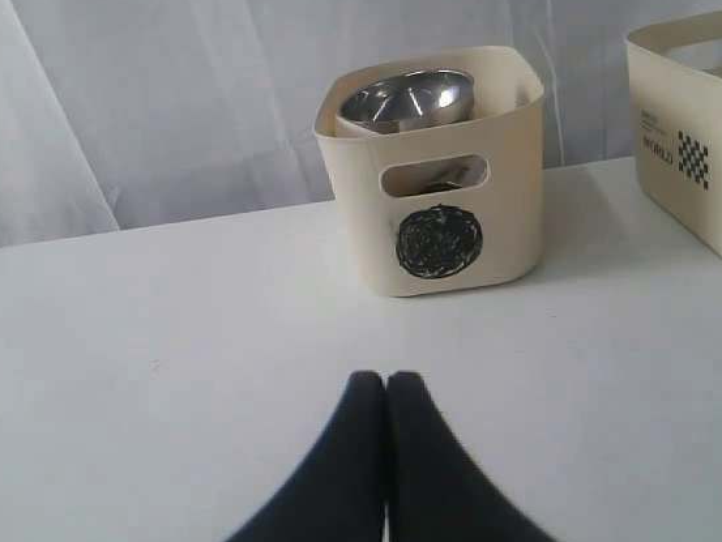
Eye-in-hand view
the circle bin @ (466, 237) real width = 156 millimetres
